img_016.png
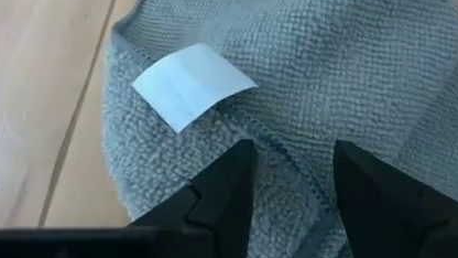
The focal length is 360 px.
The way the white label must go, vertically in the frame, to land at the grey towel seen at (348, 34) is up.
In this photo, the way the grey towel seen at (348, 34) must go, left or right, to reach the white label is left.
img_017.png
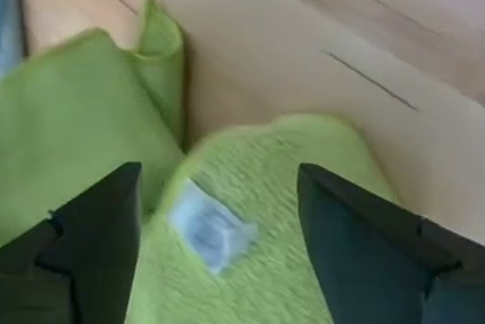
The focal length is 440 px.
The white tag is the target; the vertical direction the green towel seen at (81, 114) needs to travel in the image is down.
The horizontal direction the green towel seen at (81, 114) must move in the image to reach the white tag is right.
